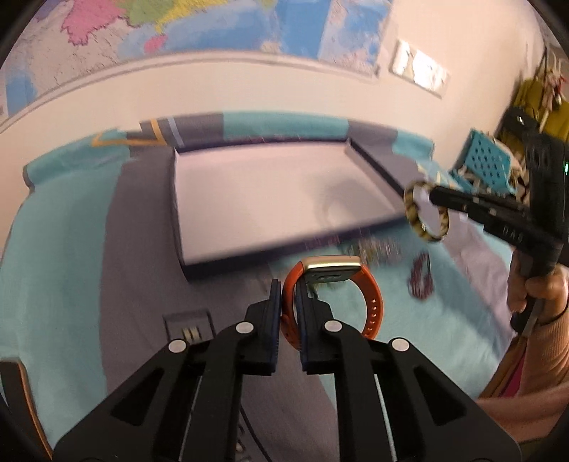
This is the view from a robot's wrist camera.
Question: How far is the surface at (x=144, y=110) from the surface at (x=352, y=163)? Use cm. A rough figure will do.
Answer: ~37 centimetres

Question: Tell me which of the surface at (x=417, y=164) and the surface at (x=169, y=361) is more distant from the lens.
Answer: the surface at (x=417, y=164)

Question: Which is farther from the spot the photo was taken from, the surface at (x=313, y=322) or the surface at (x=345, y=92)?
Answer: the surface at (x=345, y=92)

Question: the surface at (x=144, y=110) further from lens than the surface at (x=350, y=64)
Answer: no

